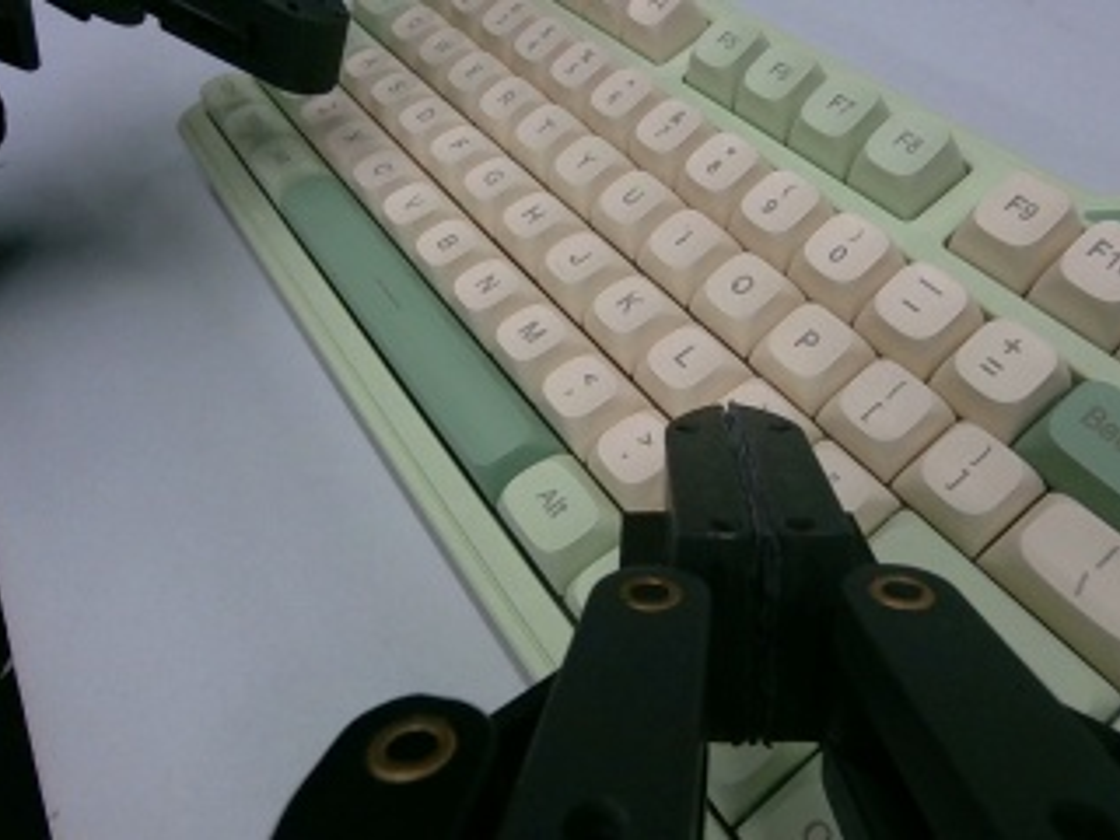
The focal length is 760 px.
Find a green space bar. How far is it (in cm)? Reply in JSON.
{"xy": [488, 425], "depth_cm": 15.1}
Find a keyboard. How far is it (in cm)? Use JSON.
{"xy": [607, 218], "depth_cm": 17.2}
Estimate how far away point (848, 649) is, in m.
0.065
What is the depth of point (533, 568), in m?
0.139
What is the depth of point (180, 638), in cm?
16.9
